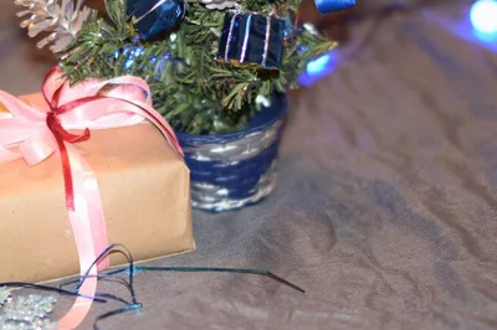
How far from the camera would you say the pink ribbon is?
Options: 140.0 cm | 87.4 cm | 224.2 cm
87.4 cm
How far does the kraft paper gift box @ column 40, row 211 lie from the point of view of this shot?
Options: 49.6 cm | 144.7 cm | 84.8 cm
84.8 cm
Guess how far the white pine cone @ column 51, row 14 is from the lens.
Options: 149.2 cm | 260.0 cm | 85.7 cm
85.7 cm
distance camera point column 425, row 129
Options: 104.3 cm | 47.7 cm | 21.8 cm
104.3 cm
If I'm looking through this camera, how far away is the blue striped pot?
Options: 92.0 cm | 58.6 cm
92.0 cm
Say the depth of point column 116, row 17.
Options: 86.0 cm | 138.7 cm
86.0 cm
